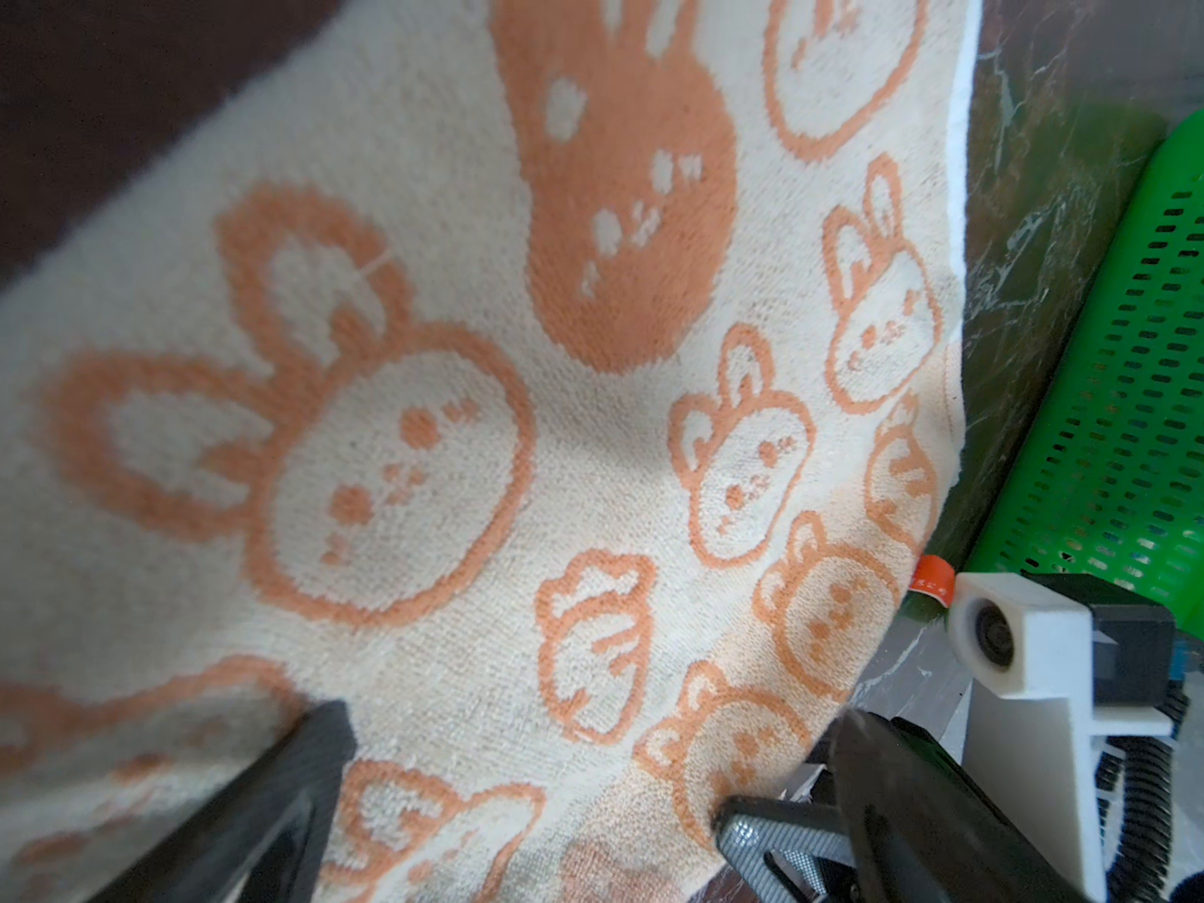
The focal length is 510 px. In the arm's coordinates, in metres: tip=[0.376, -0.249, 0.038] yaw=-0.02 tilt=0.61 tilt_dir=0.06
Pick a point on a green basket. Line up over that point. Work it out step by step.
Green basket: at (1156, 491)
Spot straight below the gripper: (517, 658)
Gap right in the image ≈ 0.318 m
Gap up in the image ≈ -0.032 m, ignoring height (the point only appears above the landing spot because of the viewpoint)
Image right, in the arm's axes = (cos(yaw), sin(yaw)) = (cos(-0.02), sin(-0.02)) = (1.000, -0.020)
Image up, in the arm's axes = (-sin(yaw), cos(yaw)) = (0.020, 1.000)
Move = gap right · image right + gap up · image up = 0.318 · (1.000, -0.020) + (-0.032) · (0.020, 1.000) = (0.317, -0.038) m
Target = tip + move = (0.376, -0.249) + (0.317, -0.038) = (0.693, -0.287) m
Distance to move = √(0.317² + (-0.038)²) = 0.319 m
Lined up before moving (within 0.02 m)? 0.319 ≥ 0.02, so no
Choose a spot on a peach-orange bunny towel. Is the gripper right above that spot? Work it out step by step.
Peach-orange bunny towel: at (463, 418)
Spot straight below the gripper: (517, 658)
Gap right in the image ≈ -0.006 m
Gap up in the image ≈ 0.053 m
Image right, in the arm's axes = (cos(yaw), sin(yaw)) = (cos(-0.02), sin(-0.02)) = (1.000, -0.020)
Image up, in the arm's axes = (-sin(yaw), cos(yaw)) = (0.020, 1.000)
Move = gap right · image right + gap up · image up = -0.006 · (1.000, -0.020) + 0.053 · (0.020, 1.000) = (-0.005, 0.053) m
Target = tip + move = (0.376, -0.249) + (-0.005, 0.053) = (0.371, -0.196) m
Distance to move = √((-0.005)² + 0.053²) = 0.053 m
Lined up (within 0.02 m)? 0.053 ≥ 0.02, so no
